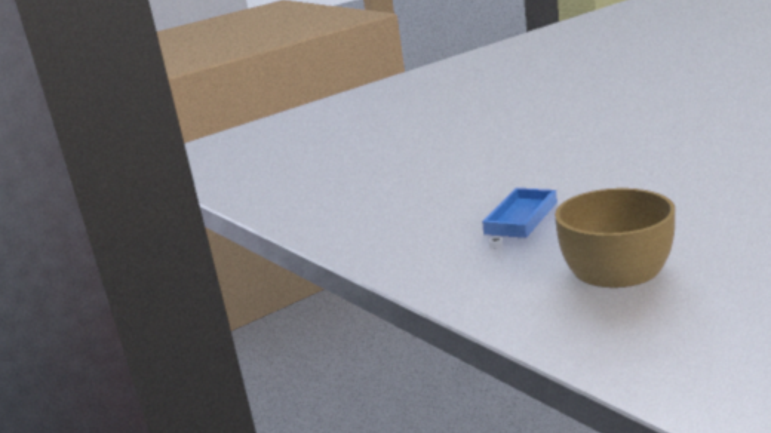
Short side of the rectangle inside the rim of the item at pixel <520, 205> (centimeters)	3.8 centimetres
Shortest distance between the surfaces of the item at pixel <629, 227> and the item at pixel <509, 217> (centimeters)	6.3 centimetres
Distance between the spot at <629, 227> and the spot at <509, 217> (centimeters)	14.0 centimetres
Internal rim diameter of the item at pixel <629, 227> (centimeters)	9.4 centimetres
